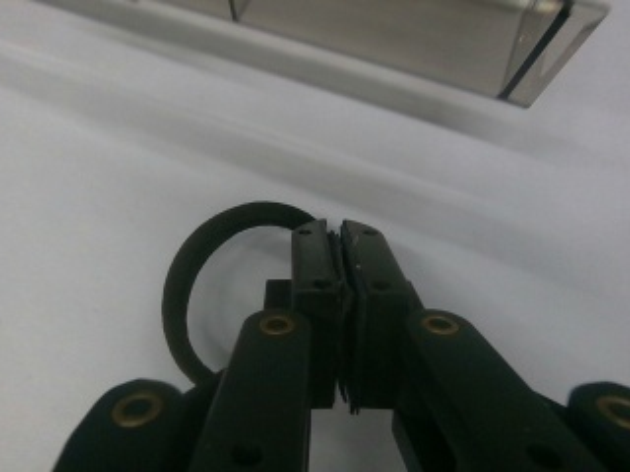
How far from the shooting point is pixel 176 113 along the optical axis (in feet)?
0.464

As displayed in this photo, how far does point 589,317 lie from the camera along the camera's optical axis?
0.396ft

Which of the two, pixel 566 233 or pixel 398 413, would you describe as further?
pixel 566 233

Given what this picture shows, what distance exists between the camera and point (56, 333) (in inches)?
4.44

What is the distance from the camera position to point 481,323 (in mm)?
119

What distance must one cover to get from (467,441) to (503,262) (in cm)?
8.3

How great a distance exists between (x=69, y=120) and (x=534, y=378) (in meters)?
0.161

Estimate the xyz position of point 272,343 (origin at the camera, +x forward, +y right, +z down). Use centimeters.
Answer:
(6.8, -0.7, 1.7)

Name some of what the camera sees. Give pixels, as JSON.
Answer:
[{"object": "black ring", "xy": [199, 286]}]

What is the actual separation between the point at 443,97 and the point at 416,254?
5.8 cm

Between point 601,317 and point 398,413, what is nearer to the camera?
point 398,413

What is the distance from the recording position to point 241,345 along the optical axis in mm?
67

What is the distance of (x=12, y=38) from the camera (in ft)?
0.495

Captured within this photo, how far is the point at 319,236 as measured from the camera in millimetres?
96

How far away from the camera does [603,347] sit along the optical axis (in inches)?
4.65

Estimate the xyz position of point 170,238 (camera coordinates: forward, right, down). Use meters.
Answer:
(0.124, -0.043, 0.001)

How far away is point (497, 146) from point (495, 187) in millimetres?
15

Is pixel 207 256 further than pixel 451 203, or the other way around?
pixel 451 203
